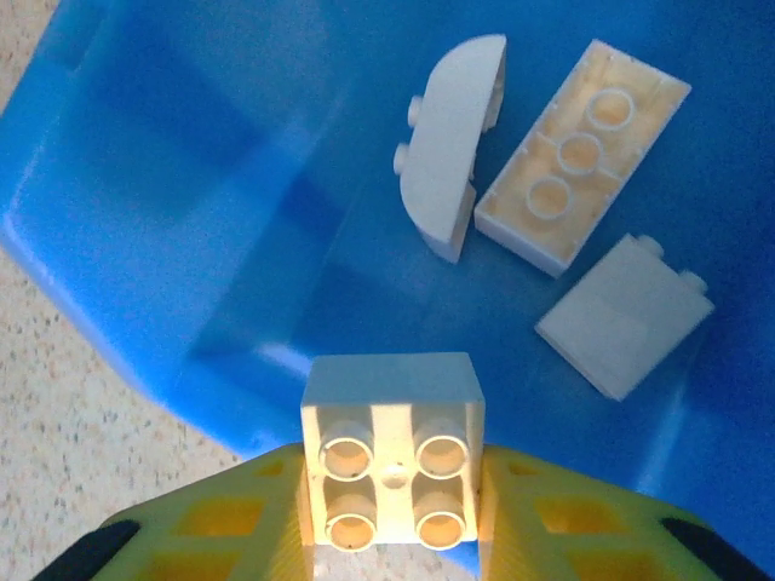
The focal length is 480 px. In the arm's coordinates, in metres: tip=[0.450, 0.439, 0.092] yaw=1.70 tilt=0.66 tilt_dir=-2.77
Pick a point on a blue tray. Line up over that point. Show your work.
Blue tray: pixel (200, 200)
Spot straight below the gripper: (396, 471)
Error right in the picture ≈ -0.042 m
Error up in the picture ≈ 0.057 m
Picture right, in the arm's axes = (cos(yaw), sin(yaw)) = (cos(1.70), sin(1.70)) = (-0.129, 0.992)
Picture up, in the arm's axes = (-sin(yaw), cos(yaw)) = (-0.992, -0.129)
Move = error right × picture right + error up × picture up = -0.042 × (-0.129, 0.992) + 0.057 × (-0.992, -0.129) = (-0.051, -0.049) m
Goal = tip + move = (0.450, 0.439) + (-0.051, -0.049) = (0.399, 0.390) m
Length of the move = √((-0.051)² + (-0.049)²) = 0.071 m
Lined up before moving (within 0.02 m)? 0.071 ≥ 0.02, so no
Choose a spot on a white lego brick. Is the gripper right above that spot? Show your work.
White lego brick: pixel (631, 309)
Spot straight below the gripper: (396, 471)
Error right in the picture ≈ 0.060 m
Error up in the picture ≈ 0.038 m
Picture right, in the arm's axes = (cos(yaw), sin(yaw)) = (cos(1.70), sin(1.70)) = (-0.129, 0.992)
Picture up, in the arm's axes = (-sin(yaw), cos(yaw)) = (-0.992, -0.129)
Move = error right × picture right + error up × picture up = 0.060 × (-0.129, 0.992) + 0.038 × (-0.992, -0.129) = (-0.045, 0.055) m
Goal = tip + move = (0.450, 0.439) + (-0.045, 0.055) = (0.405, 0.494) m
Length of the move = √((-0.045)² + 0.055²) = 0.071 m
Lined up (within 0.02 m)? 0.071 ≥ 0.02, so no
